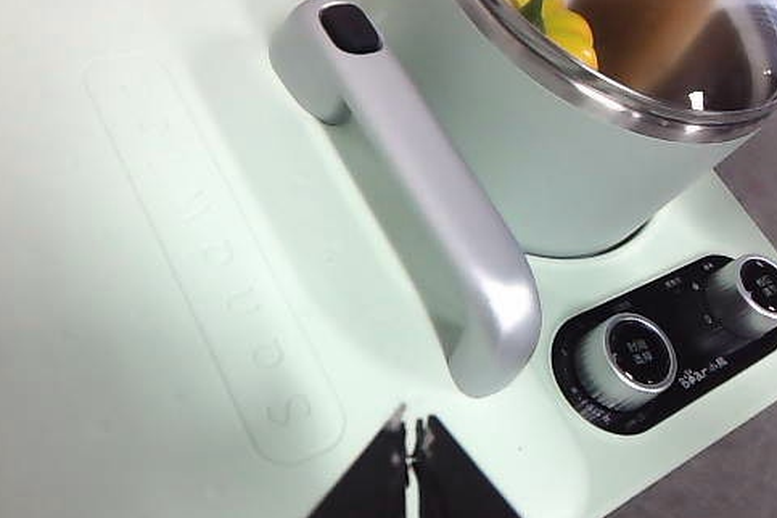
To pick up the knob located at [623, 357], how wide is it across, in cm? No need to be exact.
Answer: roughly 4 centimetres
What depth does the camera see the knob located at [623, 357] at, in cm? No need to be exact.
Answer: 28 centimetres, roughly.
